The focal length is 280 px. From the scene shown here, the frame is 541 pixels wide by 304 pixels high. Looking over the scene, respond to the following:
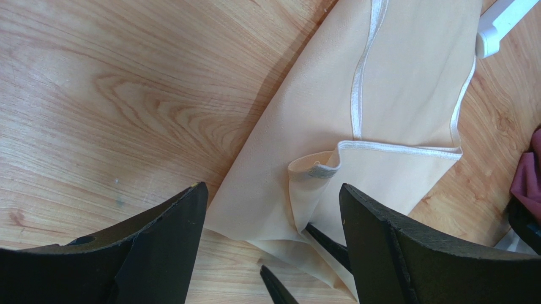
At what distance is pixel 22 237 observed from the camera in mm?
139

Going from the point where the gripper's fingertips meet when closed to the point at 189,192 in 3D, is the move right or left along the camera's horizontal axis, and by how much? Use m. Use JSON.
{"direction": "left", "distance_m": 0.037}

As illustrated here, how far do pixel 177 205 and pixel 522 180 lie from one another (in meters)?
0.637

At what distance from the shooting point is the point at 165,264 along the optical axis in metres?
0.092

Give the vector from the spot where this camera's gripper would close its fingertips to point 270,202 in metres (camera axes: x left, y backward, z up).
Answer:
(0.002, -0.061, -0.018)

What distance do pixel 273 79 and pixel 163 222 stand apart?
12.8cm

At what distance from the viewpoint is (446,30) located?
0.261 meters

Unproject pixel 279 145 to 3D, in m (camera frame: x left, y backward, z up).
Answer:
(-0.004, -0.201, 0.006)

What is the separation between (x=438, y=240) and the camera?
7.5 cm

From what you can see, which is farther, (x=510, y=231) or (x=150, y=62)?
(x=510, y=231)

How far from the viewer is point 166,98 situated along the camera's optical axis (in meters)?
0.156

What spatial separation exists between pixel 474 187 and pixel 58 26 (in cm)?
52.4

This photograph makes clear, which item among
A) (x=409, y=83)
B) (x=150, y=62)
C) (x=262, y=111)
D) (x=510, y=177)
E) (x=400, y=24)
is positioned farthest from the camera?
(x=510, y=177)

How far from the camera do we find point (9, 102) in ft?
0.402

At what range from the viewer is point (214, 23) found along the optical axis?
0.158 metres

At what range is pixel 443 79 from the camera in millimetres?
286

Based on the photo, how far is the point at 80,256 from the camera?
0.053 meters

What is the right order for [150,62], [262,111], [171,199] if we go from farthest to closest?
[262,111] > [150,62] > [171,199]

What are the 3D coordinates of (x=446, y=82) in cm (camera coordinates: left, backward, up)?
(-18.4, -29.1, 7.7)

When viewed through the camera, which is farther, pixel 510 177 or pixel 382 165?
pixel 510 177

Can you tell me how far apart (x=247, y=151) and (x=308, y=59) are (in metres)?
0.077

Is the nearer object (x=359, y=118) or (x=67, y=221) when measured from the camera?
(x=67, y=221)

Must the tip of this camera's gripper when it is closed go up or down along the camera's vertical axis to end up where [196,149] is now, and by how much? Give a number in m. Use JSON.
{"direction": "up", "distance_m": 0.022}

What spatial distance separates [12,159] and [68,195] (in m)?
0.029

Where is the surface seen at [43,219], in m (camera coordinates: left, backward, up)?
(0.120, -0.142, -0.034)

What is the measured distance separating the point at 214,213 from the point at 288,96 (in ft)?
0.311

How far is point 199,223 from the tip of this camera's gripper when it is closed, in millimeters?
42
